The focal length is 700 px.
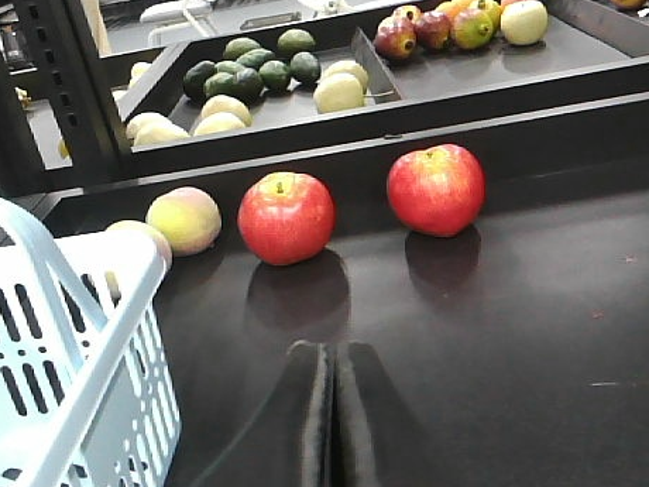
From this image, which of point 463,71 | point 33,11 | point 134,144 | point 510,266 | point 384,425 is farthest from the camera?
point 463,71

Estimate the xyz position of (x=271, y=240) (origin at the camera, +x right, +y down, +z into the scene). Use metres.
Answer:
(-0.052, -0.002, 0.679)

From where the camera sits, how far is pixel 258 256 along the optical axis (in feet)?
2.310

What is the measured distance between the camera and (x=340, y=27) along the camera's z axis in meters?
1.522

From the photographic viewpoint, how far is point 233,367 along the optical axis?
0.582m

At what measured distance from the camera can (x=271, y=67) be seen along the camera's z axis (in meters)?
1.290

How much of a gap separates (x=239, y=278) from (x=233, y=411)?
8.00 inches

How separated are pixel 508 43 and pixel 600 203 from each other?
71.0 centimetres

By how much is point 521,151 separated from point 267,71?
2.099 feet

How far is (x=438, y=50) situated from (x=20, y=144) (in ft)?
2.728

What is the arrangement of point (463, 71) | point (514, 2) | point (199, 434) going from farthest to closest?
point (514, 2) > point (463, 71) > point (199, 434)

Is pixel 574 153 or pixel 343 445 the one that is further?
pixel 574 153

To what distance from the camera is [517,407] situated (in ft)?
1.571

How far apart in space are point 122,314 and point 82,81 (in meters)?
0.505

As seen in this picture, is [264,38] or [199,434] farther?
[264,38]

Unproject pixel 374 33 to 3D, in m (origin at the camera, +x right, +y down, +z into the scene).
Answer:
(0.109, -0.462, 1.516)

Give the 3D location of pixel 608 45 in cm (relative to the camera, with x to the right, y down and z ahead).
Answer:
(49.4, -34.4, 120.5)

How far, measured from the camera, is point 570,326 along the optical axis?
544 millimetres

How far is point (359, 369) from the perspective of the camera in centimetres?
10.7

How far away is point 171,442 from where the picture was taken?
1.602 feet

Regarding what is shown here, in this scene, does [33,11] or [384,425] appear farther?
[33,11]

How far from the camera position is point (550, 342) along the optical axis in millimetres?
531

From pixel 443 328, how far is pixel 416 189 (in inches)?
6.23
